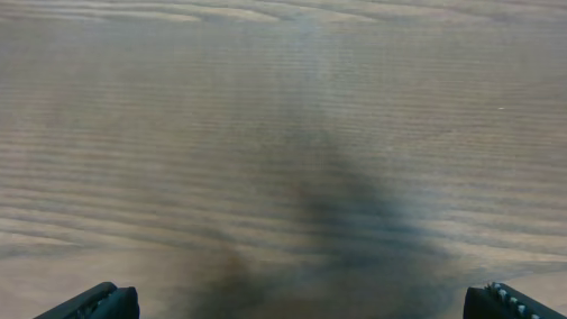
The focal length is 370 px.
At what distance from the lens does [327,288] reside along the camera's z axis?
0.579 ft

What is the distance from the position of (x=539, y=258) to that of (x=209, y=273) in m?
0.167

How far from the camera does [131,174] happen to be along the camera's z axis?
221 mm

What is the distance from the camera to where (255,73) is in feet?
0.843

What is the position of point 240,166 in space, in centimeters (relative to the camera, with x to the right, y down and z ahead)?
(-2.5, 0.4, 21.8)

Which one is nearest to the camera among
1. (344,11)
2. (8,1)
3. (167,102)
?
(167,102)

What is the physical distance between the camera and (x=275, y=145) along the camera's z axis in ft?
0.735

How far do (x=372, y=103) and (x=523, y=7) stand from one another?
15.4cm

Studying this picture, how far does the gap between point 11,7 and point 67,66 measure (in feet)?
0.330

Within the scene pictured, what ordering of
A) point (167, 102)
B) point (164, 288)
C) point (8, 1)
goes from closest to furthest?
1. point (164, 288)
2. point (167, 102)
3. point (8, 1)

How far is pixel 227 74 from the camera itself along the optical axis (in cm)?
25.8

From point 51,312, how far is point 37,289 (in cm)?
14.3

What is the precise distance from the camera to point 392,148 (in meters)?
0.216

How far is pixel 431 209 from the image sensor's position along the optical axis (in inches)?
7.60

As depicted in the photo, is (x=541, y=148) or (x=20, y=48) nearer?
(x=541, y=148)

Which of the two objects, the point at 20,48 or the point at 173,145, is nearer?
the point at 173,145

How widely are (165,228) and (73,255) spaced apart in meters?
0.050

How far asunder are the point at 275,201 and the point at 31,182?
0.484 feet

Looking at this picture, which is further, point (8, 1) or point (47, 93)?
point (8, 1)

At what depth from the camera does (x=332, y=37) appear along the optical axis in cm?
27.0

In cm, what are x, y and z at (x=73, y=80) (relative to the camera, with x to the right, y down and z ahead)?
(-14.8, -5.6, 26.7)

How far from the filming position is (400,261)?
0.180 meters

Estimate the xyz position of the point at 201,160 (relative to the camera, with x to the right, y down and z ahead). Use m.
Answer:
(-0.049, 0.001, 0.222)
